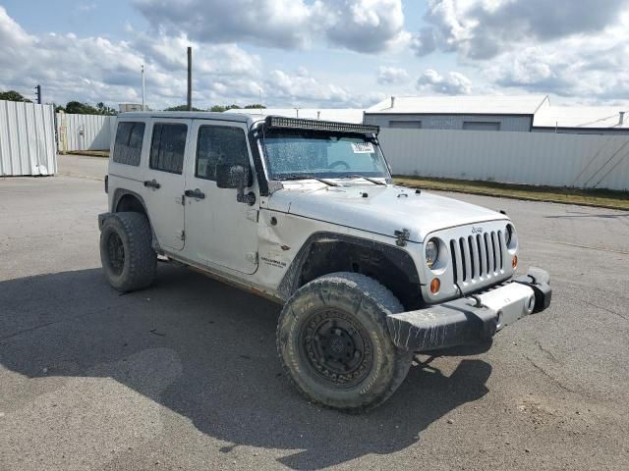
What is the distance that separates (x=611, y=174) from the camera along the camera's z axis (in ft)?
65.1

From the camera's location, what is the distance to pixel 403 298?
373 cm

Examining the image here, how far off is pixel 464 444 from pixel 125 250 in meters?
3.95

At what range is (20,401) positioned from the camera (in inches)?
140

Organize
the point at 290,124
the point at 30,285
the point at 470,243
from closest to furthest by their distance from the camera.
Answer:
the point at 470,243, the point at 290,124, the point at 30,285

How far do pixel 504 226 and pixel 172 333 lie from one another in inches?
120

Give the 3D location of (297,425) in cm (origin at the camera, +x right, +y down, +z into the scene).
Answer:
(-11, 122, 339)

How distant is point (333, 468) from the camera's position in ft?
9.73

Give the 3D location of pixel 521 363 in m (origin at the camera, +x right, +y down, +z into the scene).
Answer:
(1.76, 1.09, 4.49)

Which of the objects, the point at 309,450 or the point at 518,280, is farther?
the point at 518,280

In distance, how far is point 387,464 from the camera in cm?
302

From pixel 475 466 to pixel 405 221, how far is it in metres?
1.53

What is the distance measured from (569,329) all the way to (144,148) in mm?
4775

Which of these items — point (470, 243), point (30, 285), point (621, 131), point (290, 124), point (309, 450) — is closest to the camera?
point (309, 450)

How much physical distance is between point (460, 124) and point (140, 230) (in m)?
30.6

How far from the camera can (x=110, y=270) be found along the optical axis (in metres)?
6.03

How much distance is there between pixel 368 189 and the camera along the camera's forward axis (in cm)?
464

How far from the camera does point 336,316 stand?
11.7 ft

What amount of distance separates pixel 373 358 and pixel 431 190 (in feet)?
53.5

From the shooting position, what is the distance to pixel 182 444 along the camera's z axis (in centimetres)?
313

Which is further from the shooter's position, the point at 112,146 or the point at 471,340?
the point at 112,146

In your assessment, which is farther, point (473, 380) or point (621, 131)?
point (621, 131)

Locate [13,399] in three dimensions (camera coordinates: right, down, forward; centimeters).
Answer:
(-204, 111, 357)
